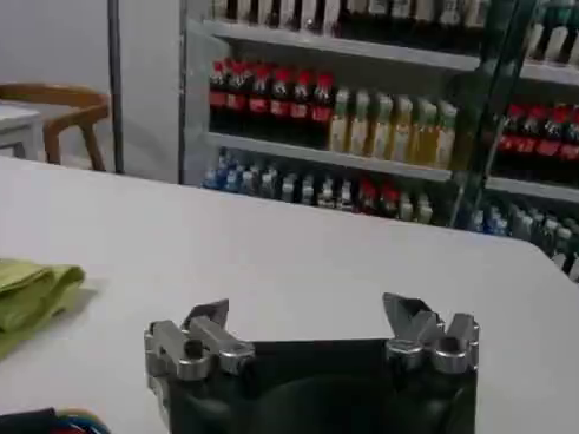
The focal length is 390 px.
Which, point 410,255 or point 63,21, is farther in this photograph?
point 63,21

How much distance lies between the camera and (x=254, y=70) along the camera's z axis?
136.6 cm

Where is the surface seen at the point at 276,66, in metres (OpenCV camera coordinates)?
(-0.045, -0.522, 1.369)

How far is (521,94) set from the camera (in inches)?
56.73

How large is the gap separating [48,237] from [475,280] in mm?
532

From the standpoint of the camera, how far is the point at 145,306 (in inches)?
14.72

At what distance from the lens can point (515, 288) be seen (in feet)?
1.591

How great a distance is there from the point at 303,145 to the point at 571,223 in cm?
101.0

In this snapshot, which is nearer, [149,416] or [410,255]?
[149,416]

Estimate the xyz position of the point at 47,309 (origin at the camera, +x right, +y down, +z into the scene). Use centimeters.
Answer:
(-21.3, 8.2, 34.6)

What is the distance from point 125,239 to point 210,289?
5.93 inches

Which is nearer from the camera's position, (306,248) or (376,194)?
(306,248)

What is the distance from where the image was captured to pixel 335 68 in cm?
156.7

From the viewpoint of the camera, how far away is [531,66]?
3.597ft

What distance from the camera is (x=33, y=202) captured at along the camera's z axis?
55.9cm

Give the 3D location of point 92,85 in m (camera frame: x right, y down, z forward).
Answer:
(-0.992, -0.661, 1.992)

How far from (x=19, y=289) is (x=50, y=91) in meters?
1.752

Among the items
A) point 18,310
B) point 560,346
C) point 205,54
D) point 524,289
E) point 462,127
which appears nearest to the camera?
point 18,310

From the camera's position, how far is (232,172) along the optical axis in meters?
1.492

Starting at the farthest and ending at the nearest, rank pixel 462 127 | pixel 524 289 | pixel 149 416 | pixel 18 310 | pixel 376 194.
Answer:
1. pixel 376 194
2. pixel 462 127
3. pixel 524 289
4. pixel 18 310
5. pixel 149 416

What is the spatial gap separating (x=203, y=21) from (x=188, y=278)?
43.21 inches

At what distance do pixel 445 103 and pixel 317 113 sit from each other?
0.436m

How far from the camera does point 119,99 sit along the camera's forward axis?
78.16 inches
